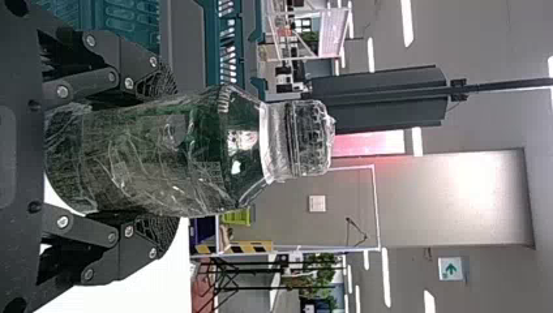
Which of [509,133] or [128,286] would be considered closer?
[128,286]

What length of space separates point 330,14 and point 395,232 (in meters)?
1.63

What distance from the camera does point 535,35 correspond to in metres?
1.99

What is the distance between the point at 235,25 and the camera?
0.59 meters

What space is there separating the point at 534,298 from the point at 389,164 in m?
1.35

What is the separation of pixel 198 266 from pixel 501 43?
3240 millimetres

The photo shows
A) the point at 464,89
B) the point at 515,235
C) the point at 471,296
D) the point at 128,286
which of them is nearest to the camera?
the point at 128,286

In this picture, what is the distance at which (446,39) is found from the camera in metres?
3.14

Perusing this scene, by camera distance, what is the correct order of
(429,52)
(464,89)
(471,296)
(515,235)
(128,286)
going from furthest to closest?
(429,52)
(471,296)
(515,235)
(464,89)
(128,286)

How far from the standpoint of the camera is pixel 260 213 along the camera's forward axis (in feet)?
7.44

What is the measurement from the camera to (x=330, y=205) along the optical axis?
2.21 meters

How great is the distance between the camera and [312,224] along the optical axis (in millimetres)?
2208

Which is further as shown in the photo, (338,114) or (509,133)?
(509,133)

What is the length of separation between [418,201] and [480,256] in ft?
3.37

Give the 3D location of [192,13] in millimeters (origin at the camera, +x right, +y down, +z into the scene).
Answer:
(-89, -142, 282)

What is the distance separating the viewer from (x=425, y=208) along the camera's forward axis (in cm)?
212.6

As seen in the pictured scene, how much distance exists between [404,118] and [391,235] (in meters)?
1.01

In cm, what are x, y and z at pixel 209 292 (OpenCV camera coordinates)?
(-74.9, 144.3, 295.4)

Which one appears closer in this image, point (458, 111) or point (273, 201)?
point (273, 201)

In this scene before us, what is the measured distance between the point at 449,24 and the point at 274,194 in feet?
8.92

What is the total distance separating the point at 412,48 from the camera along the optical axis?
4012 mm

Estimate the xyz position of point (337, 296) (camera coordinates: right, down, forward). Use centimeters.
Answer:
(107.0, 268.7, 535.1)

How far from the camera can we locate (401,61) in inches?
174.51
